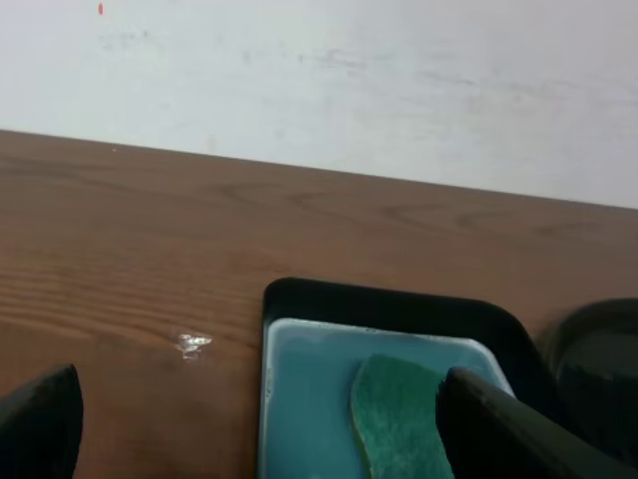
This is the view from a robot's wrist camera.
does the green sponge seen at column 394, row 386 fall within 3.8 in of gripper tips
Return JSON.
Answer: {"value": false}
